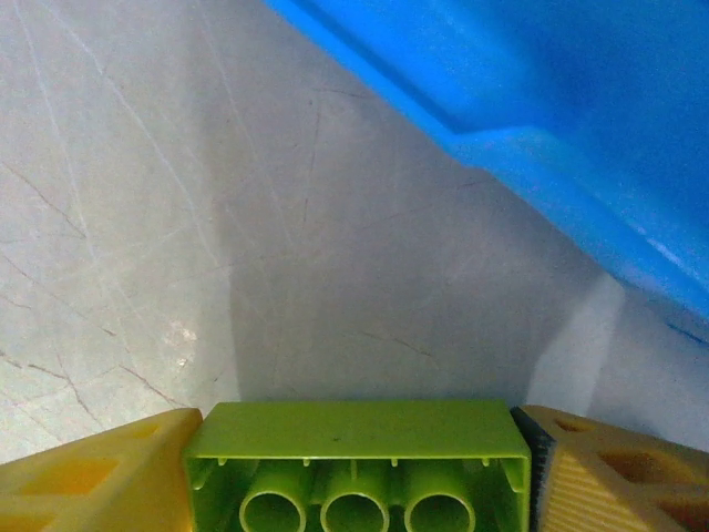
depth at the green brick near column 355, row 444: 8.1 cm
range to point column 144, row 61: 8.9 cm
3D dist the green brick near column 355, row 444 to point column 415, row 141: 6.0 cm
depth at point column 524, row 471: 7.7 cm
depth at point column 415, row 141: 8.8 cm
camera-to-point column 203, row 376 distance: 10.2 cm
